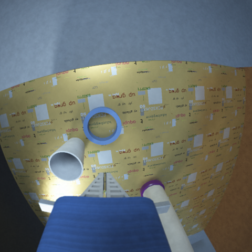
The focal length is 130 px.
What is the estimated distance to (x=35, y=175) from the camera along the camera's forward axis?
36.6 cm

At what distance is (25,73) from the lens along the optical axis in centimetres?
102.9

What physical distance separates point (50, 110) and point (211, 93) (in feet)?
1.667

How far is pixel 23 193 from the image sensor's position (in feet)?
1.248

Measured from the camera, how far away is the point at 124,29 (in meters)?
1.081

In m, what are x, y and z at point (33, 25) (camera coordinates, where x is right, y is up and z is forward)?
(-0.966, 1.112, 0.886)

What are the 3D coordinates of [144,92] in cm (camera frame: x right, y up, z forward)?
(5.1, 8.9, 34.8)

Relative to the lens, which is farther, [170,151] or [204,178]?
[204,178]

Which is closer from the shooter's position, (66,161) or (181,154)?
(66,161)

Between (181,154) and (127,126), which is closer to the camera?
(127,126)

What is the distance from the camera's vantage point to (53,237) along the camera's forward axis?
0.042m

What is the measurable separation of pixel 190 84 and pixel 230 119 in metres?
0.251

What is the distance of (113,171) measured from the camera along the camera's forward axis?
0.398 meters

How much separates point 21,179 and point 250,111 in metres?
0.972

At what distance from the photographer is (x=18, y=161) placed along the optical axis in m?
0.343

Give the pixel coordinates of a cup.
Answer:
(67,161)

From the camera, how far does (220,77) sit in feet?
1.219

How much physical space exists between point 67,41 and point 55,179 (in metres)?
1.252
